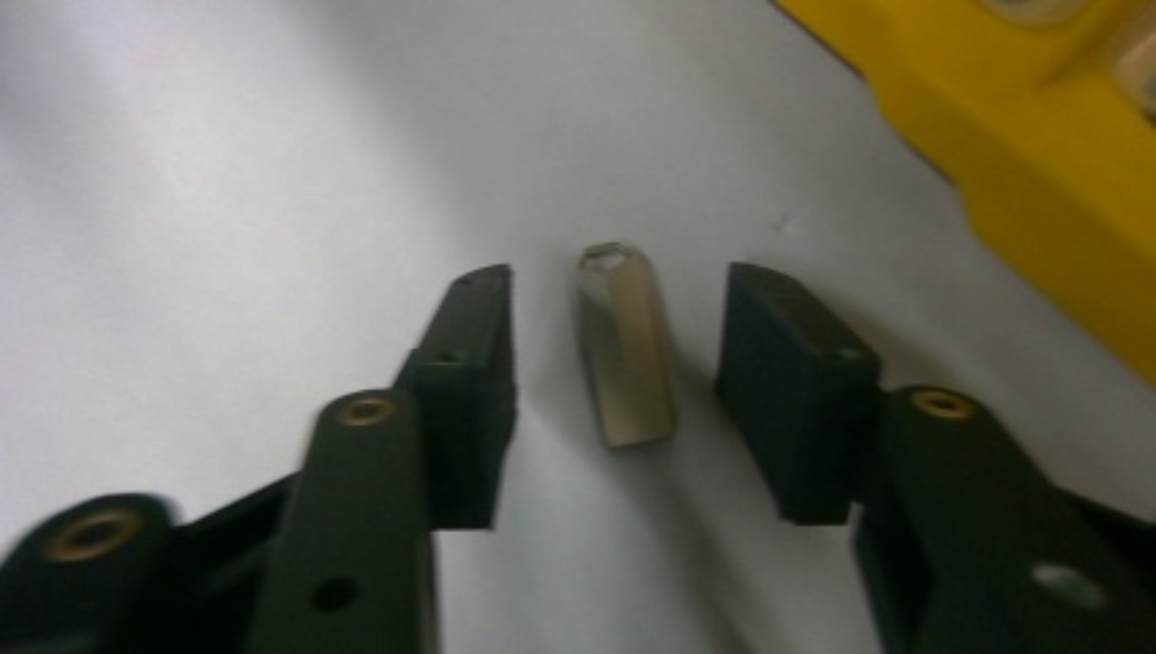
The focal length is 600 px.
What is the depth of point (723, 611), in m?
0.10
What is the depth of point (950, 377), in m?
0.10
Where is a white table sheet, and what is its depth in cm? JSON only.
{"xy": [205, 205], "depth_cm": 13.6}
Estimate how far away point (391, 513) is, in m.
0.06
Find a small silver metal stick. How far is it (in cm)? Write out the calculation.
Pixel: (622, 344)
Edge pixels: (603, 243), (647, 440)
Apparent span = √((647 - 603)² + (440 - 243)²) = 202 px
Actual span ≈ 3.9 cm
Depth = focal length · actual span / apparent span = 600 · 3.9 / 202 = 11.6 cm
